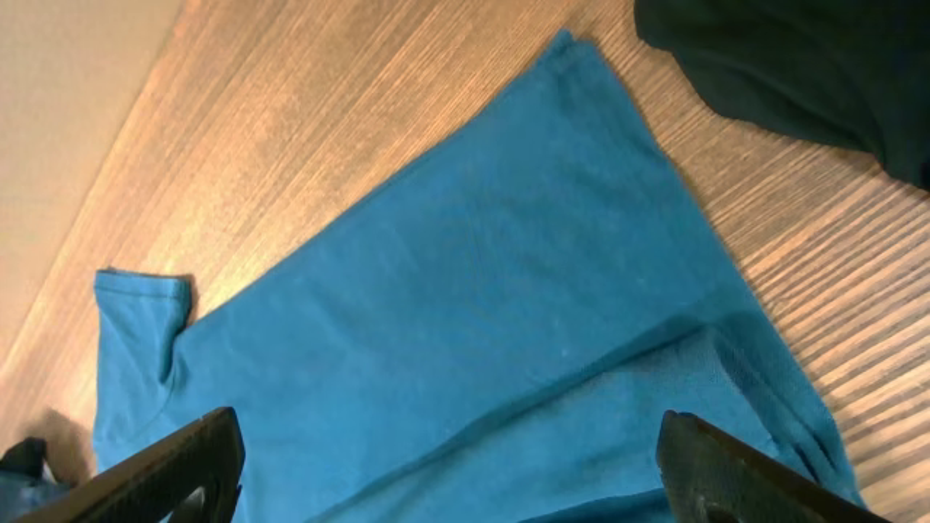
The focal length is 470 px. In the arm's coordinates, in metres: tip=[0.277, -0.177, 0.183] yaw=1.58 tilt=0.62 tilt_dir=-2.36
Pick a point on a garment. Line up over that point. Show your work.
Garment: at (808, 67)
Spot straight below the gripper: (614, 322)
Error right in the image ≈ 0.088 m
Error up in the image ≈ 0.123 m
Image right, in the arm's axes = (cos(yaw), sin(yaw)) = (cos(1.58), sin(1.58)) = (-0.009, 1.000)
Image up, in the arm's axes = (-sin(yaw), cos(yaw)) = (-1.000, -0.009)
Move = error right × image right + error up × image up = 0.088 × (-0.009, 1.000) + 0.123 × (-1.000, -0.009) = (-0.124, 0.087) m
New position = tip + move = (0.277, -0.177) + (-0.124, 0.087) = (0.153, -0.090) m
Distance to move = √((-0.124)² + 0.087²) = 0.151 m
Lined up already (within 0.02 m)? 0.151 ≥ 0.02, so no
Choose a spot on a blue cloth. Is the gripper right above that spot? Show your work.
Blue cloth: at (454, 361)
Spot straight below the gripper: (614, 322)
Error right in the image ≈ -0.104 m
Error up in the image ≈ -0.033 m
Image right, in the arm's axes = (cos(yaw), sin(yaw)) = (cos(1.58), sin(1.58)) = (-0.009, 1.000)
Image up, in the arm's axes = (-sin(yaw), cos(yaw)) = (-1.000, -0.009)
Move = error right × image right + error up × image up = -0.104 × (-0.009, 1.000) + (-0.033) × (-1.000, -0.009) = (0.034, -0.104) m
New position = tip + move = (0.277, -0.177) + (0.034, -0.104) = (0.311, -0.281) m
Distance to move = √(0.034² + (-0.104)²) = 0.109 m
Lined up (within 0.02 m)? 0.109 ≥ 0.02, so no
